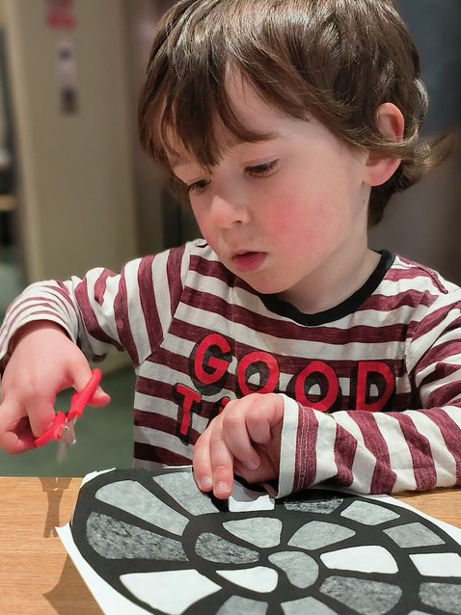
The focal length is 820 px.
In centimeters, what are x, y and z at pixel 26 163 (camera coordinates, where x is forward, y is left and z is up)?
(251, 61, 43)

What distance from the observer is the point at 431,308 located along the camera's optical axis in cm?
73

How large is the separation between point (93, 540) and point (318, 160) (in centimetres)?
37

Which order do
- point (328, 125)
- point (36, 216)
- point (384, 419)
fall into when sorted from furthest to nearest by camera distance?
point (36, 216), point (328, 125), point (384, 419)

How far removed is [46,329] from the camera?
0.69m

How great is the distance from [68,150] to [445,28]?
126 cm

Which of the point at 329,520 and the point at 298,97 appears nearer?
the point at 329,520

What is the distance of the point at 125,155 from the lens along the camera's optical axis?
9.32ft

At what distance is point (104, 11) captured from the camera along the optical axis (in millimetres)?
2709

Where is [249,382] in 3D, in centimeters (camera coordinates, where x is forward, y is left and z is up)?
(74, -2, -7)

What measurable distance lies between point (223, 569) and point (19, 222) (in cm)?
234

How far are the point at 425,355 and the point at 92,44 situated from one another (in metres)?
2.24

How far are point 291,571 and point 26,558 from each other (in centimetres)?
15

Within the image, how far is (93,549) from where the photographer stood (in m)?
0.42

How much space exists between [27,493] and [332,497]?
0.66 ft

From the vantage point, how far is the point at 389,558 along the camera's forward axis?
1.38 feet

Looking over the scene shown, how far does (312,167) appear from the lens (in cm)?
66

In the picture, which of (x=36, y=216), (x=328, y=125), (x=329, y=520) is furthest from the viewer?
(x=36, y=216)

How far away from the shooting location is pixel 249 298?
78 cm

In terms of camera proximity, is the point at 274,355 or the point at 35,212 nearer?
the point at 274,355

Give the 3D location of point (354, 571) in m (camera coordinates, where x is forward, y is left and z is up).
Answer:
(0.41, -0.06, -0.14)

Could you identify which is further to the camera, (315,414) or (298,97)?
(298,97)

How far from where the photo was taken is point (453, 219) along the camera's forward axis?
1862 mm
